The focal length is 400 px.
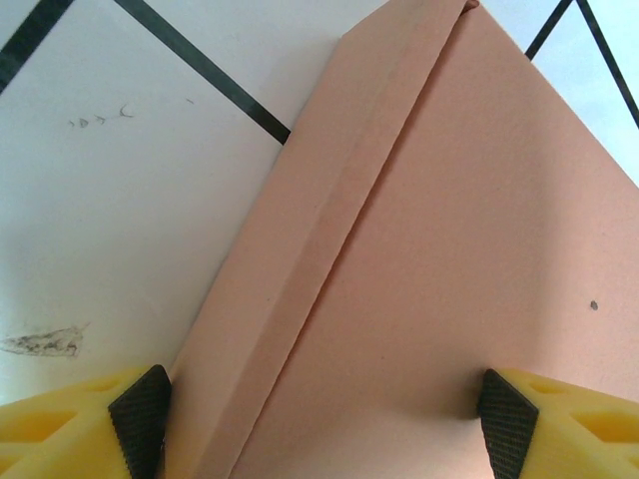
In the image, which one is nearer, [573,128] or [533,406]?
[533,406]

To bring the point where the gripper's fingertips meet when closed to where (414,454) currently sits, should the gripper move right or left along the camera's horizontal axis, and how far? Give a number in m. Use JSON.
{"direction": "right", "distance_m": 0.020}

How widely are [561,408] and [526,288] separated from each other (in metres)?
0.03

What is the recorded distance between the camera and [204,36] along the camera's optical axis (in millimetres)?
86

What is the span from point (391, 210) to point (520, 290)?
0.04m

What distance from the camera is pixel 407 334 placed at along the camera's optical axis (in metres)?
0.08

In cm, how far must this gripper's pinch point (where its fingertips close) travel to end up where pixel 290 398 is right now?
2.6

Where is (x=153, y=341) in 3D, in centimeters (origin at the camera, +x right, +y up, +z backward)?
(-4.0, -2.5, -9.7)

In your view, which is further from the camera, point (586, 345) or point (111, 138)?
point (586, 345)

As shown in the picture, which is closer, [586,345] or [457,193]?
[457,193]

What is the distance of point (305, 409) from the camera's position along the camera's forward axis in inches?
2.82

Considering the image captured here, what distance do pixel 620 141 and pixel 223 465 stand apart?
0.589 ft

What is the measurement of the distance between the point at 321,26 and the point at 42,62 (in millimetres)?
61

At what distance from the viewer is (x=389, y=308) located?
76 mm

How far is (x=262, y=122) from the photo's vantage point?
3.76 inches

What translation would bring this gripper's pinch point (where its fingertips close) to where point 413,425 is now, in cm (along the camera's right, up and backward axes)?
(1.9, -0.5, 0.9)

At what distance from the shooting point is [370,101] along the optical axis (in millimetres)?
68

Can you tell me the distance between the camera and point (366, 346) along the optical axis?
0.247 feet

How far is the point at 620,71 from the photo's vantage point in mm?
145

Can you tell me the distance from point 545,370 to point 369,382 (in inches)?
2.14

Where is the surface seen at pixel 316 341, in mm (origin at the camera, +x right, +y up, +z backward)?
(0, -18, -70)

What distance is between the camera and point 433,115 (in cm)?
7.2

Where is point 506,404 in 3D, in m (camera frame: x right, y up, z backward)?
(0.039, -0.033, -0.080)

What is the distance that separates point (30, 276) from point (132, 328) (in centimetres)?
2.4

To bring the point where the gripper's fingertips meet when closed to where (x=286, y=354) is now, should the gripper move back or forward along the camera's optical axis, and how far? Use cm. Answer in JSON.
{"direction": "back", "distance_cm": 2.6}
